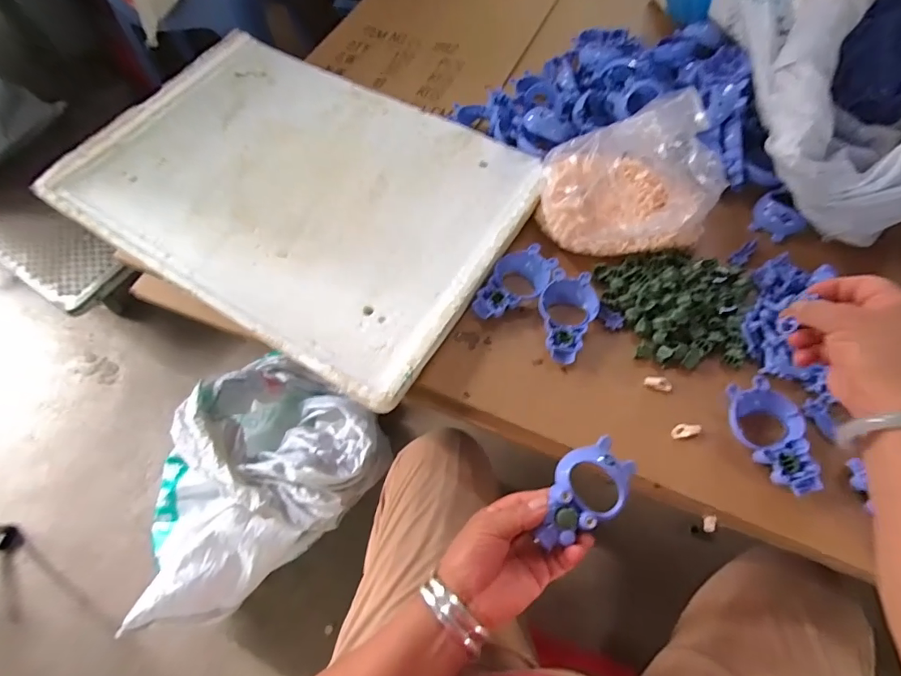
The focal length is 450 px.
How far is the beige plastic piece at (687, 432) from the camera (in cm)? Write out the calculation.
Endpoints: (670, 431), (701, 430)
True size ≈ 3.0 cm
Size in pixels = √((701 − 670)² + (431 − 430)²) = 31 px
Distance from the camera = focal length × true size ÷ size in pixels = 450 × 3.0 ÷ 31 = 43.5 cm
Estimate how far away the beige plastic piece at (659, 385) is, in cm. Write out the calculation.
Endpoints: (643, 381), (672, 386)
True size ≈ 3.0 cm
Size in pixels = √((672 − 643)² + (386 − 381)²) = 29 px
Distance from the camera = focal length × true size ÷ size in pixels = 450 × 3.0 ÷ 29 = 46.6 cm
